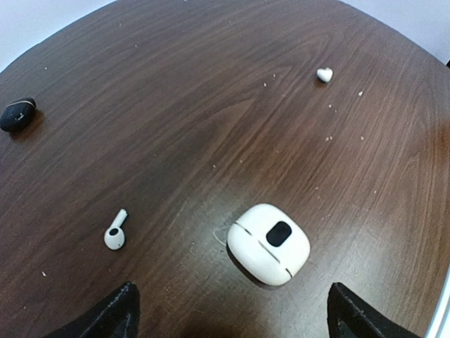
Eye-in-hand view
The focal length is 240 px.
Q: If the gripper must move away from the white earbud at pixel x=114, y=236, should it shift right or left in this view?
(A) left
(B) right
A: (B)
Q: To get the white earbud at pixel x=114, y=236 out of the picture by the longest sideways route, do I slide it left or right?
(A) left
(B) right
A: (B)
